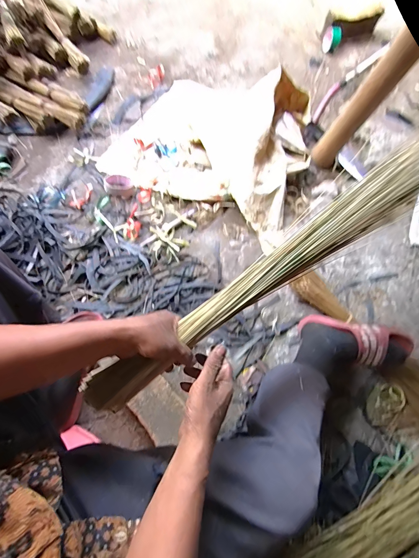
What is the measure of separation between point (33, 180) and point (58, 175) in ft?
0.252

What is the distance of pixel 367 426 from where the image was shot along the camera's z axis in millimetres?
772

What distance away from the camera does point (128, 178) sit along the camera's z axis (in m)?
1.003

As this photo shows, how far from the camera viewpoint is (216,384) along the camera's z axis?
448 millimetres

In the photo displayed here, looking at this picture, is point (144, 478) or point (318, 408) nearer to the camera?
point (144, 478)

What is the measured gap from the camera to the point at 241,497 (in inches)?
17.13

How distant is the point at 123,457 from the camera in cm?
45.5

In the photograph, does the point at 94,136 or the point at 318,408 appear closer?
the point at 318,408

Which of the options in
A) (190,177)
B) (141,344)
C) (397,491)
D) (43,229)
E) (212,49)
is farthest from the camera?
(212,49)

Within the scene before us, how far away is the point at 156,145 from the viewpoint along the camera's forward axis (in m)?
1.071

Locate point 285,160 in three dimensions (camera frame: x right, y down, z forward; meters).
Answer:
(0.236, -0.370, 0.934)

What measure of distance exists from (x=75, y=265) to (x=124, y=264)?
154 mm

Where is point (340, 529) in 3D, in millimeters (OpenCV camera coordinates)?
(268, 515, 613)

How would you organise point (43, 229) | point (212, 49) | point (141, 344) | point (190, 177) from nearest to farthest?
point (141, 344)
point (43, 229)
point (190, 177)
point (212, 49)

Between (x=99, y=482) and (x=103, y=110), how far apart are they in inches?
47.54

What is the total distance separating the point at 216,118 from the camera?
3.579 feet

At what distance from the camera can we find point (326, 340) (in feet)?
2.489

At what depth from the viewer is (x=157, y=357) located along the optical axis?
44.1cm

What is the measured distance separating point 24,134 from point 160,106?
0.500 m

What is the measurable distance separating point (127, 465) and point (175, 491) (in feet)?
0.391

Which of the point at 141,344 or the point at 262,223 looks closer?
the point at 141,344

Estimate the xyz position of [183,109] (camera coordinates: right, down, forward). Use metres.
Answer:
(-0.099, -0.640, 1.125)

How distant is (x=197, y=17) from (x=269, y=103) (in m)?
0.849
